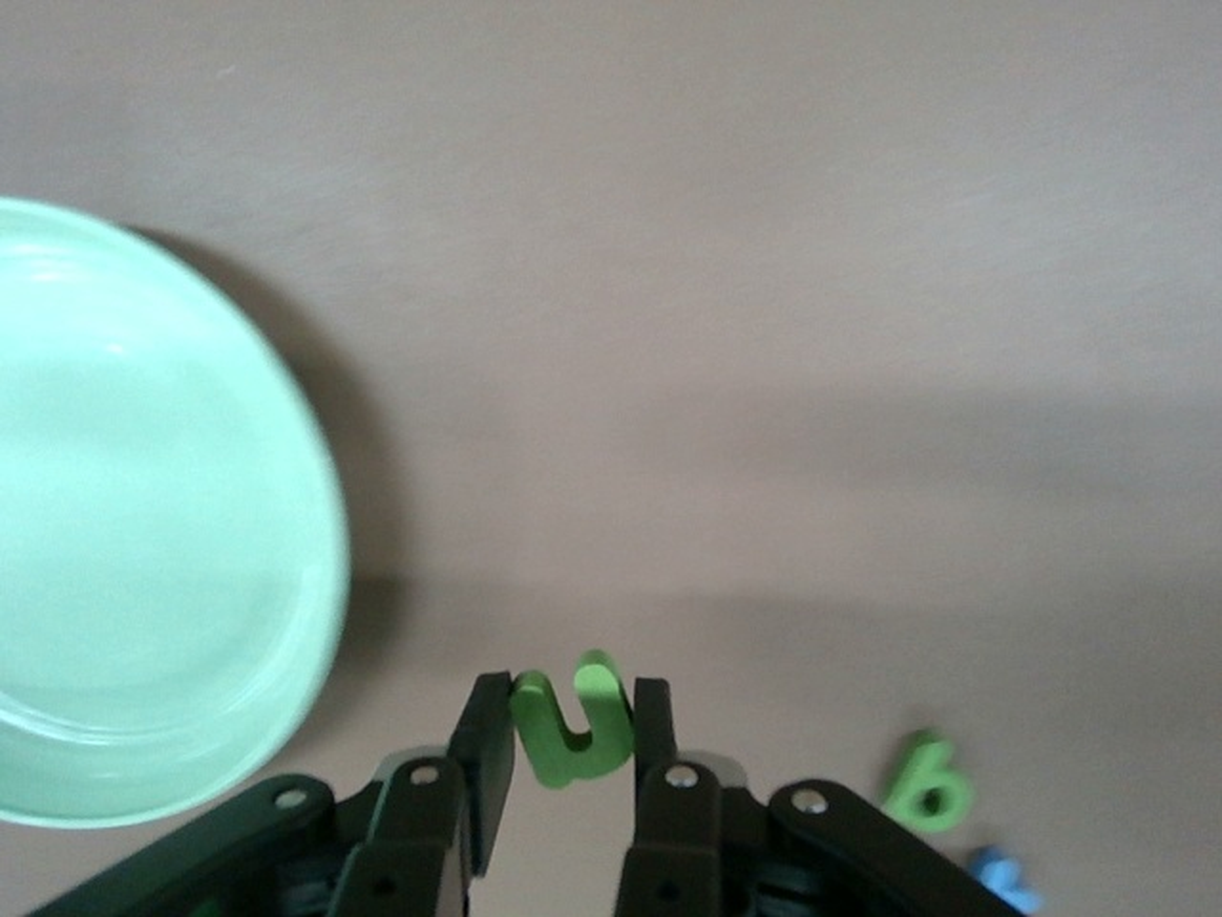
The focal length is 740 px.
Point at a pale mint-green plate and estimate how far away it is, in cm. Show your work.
Location: (176, 535)
Edges: (173, 260), (173, 810)
Size in the image = 810 - 260 = 550 px
Physical size ≈ 17.3 cm
Distance = focal length × physical size / size in the image = 740 × 17.3 / 550 = 23.3 cm
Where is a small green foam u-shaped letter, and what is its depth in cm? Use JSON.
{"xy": [566, 755], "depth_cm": 15.1}
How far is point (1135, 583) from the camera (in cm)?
24.4
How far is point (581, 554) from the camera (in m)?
0.25
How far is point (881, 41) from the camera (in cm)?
21.5
